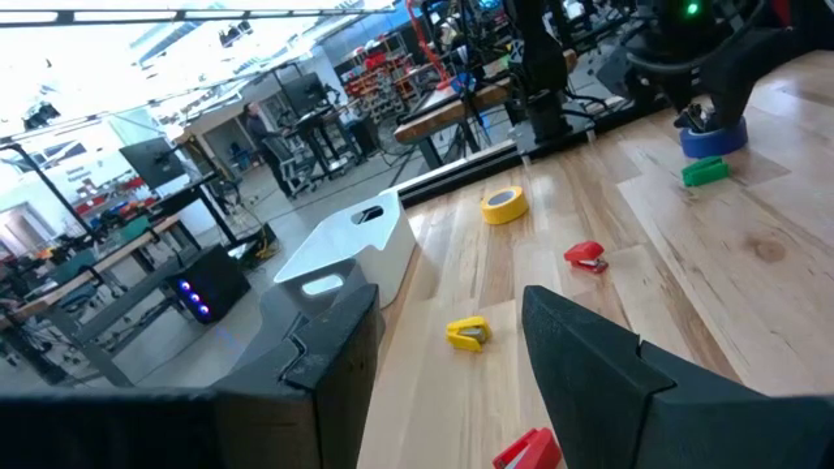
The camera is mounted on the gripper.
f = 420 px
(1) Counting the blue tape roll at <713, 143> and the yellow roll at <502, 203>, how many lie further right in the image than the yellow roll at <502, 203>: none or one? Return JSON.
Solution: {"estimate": "one"}
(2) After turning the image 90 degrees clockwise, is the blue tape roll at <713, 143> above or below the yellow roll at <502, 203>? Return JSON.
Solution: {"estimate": "below"}
